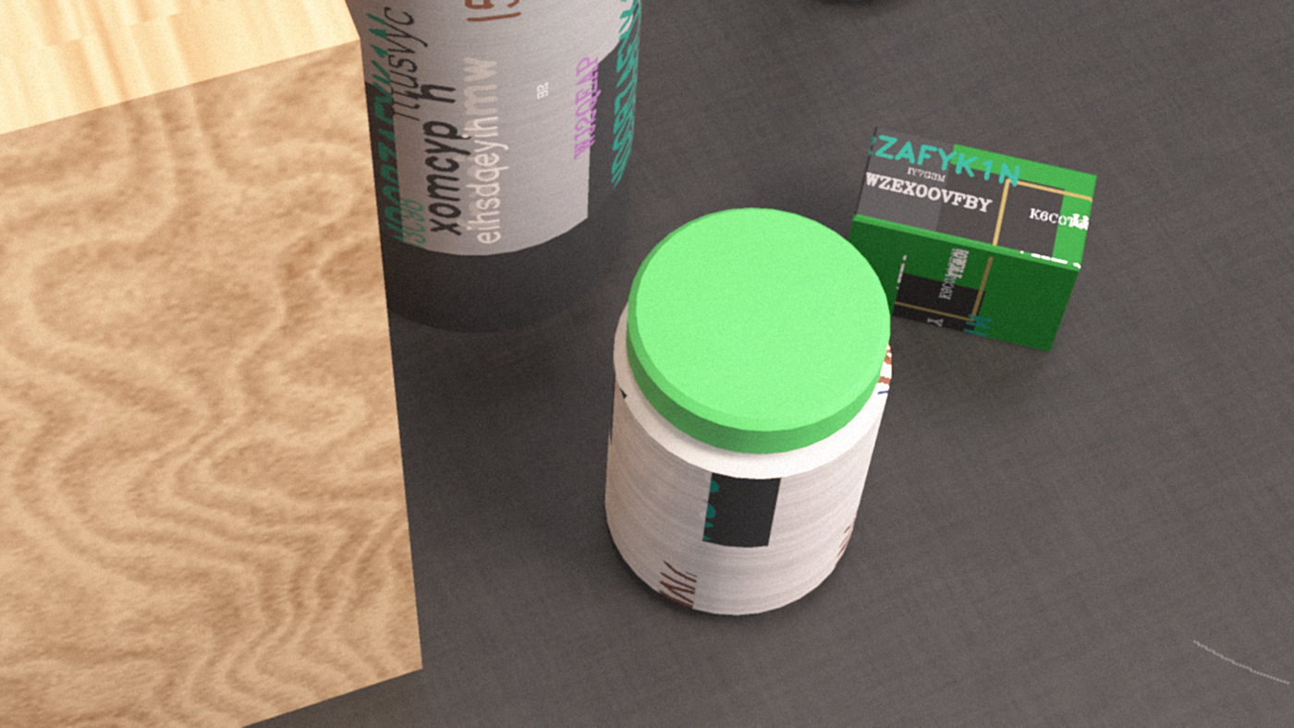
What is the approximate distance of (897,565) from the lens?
2.066 feet

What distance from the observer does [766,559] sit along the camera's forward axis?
58.7 centimetres

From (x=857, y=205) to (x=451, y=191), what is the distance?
0.372 ft

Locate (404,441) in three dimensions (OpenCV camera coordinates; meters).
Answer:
(-0.067, 0.021, 0.643)

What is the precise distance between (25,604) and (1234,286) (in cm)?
36.1

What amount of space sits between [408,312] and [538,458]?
0.058m

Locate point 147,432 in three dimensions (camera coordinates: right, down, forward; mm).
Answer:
(-99, 14, 465)

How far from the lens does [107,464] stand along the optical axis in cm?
46.9

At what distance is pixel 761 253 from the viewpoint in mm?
558

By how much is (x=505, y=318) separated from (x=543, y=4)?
0.134 meters

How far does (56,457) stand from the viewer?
460mm

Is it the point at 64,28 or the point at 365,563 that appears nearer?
the point at 64,28

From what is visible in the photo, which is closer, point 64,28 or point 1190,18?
point 64,28

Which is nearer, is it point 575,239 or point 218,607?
point 218,607

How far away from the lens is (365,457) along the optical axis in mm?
505

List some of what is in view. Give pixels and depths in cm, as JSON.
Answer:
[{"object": "box", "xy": [971, 236], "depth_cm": 63.4}]

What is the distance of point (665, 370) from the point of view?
1.771ft

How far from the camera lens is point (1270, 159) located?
0.706 metres
